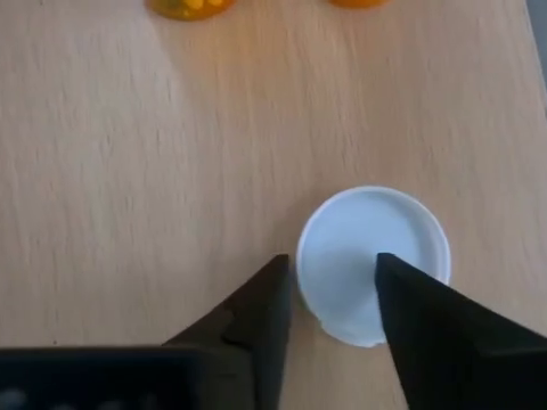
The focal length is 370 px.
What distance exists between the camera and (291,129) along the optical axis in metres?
0.106

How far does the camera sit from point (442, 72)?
4.20 inches

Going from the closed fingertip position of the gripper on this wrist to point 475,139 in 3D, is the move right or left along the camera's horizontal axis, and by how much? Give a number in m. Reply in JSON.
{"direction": "right", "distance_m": 0.040}

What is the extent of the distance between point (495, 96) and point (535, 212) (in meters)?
0.037

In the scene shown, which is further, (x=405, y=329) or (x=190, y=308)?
(x=190, y=308)

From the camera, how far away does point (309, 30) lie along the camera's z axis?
0.109 metres

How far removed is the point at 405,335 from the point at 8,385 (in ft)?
0.231

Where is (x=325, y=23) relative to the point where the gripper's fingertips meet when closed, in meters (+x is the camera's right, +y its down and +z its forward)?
(-0.004, -0.073, 0.001)

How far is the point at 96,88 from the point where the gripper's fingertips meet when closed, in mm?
87

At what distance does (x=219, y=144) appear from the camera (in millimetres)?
106

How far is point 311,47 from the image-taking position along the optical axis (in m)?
0.109

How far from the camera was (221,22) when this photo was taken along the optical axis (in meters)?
0.110

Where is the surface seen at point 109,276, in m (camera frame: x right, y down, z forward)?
(-0.044, 0.019, 0.104)

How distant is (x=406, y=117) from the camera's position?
10.6cm

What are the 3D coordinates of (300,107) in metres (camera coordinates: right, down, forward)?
(0.008, -0.028, 0.107)

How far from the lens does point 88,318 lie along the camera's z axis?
0.338ft

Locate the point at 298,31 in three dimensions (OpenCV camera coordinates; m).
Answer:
(0.007, -0.052, 0.109)

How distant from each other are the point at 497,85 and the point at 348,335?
8.6 cm

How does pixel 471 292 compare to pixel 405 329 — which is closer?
pixel 405 329

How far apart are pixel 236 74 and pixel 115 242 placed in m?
0.058

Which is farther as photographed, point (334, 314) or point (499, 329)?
point (334, 314)

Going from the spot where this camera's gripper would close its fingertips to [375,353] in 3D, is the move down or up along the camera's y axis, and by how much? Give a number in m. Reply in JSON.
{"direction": "down", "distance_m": 0.021}

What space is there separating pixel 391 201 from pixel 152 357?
0.258ft

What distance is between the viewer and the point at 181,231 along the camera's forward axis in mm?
104

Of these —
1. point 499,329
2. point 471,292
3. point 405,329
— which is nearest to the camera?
point 499,329

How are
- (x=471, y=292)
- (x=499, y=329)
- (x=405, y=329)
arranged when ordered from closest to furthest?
(x=499, y=329)
(x=405, y=329)
(x=471, y=292)

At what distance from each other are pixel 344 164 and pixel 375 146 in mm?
11
